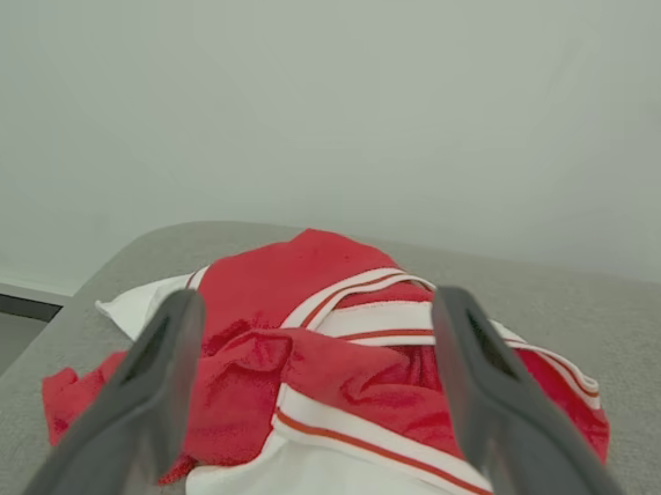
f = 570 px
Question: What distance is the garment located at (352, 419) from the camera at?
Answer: Seen from the camera, the garment located at (352, 419) lies at a depth of 10.2 inches.

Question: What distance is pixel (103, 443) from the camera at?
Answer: Seen from the camera, pixel (103, 443) lies at a depth of 2.8 inches.

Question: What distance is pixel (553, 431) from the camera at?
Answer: Seen from the camera, pixel (553, 431) lies at a depth of 2.8 inches.

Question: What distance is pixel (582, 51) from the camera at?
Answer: Seen from the camera, pixel (582, 51) lies at a depth of 21.6 inches.

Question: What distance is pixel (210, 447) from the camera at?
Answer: Seen from the camera, pixel (210, 447) lies at a depth of 9.3 inches.

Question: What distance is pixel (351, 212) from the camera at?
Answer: Seen from the camera, pixel (351, 212) lies at a depth of 26.1 inches.

